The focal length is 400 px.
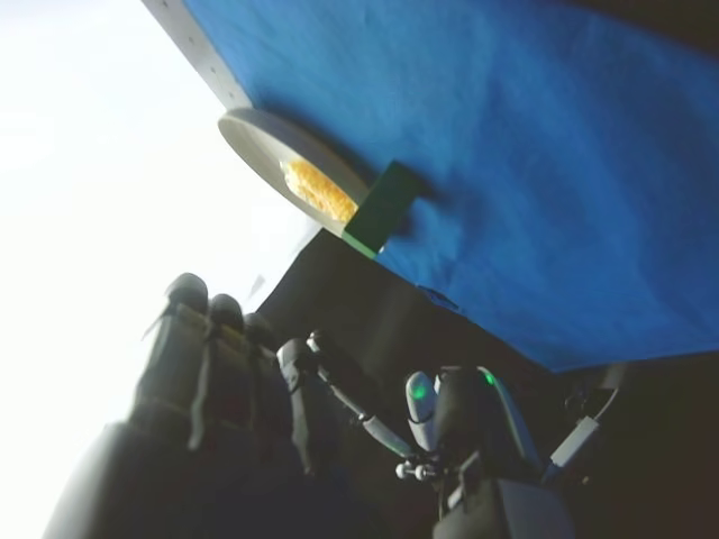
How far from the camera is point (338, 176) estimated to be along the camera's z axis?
0.718 ft

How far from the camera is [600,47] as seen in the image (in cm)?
7.6

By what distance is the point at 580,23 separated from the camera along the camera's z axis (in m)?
0.075

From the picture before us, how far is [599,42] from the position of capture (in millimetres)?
76

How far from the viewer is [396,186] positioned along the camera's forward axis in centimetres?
19.6

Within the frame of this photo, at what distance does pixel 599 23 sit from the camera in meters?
0.072
